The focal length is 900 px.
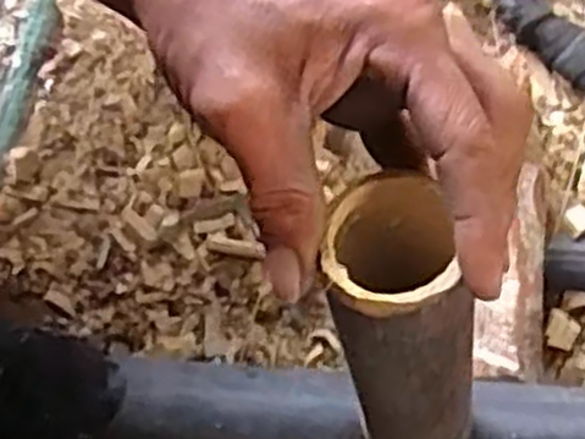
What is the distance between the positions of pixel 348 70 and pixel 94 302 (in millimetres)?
358

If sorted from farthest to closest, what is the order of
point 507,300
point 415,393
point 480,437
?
point 507,300 → point 480,437 → point 415,393

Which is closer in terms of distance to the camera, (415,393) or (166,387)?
(415,393)

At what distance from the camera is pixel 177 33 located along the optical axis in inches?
11.56

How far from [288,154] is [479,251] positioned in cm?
6.9

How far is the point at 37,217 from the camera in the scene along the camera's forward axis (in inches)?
24.02

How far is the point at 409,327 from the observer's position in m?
0.302

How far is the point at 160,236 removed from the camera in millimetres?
604

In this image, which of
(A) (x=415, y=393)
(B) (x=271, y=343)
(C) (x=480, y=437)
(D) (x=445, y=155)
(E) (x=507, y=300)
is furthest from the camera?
(B) (x=271, y=343)

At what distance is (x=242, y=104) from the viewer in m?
0.285

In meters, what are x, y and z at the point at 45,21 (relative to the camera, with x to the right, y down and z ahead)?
(-0.171, -0.138, 0.638)

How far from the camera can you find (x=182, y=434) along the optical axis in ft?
1.641

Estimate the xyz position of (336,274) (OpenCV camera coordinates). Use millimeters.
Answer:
(15, 18, 299)

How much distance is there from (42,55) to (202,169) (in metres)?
0.138

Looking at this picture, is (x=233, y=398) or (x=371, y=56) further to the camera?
(x=233, y=398)

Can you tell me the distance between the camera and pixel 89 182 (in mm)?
617

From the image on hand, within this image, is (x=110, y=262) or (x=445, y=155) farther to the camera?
(x=110, y=262)

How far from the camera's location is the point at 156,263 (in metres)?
0.602

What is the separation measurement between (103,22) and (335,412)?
322 mm

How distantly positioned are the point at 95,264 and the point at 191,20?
0.342 m

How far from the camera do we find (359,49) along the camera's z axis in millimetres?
286

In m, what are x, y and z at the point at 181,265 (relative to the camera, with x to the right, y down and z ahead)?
(-0.073, 0.030, 0.599)

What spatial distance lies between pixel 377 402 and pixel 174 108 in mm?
307
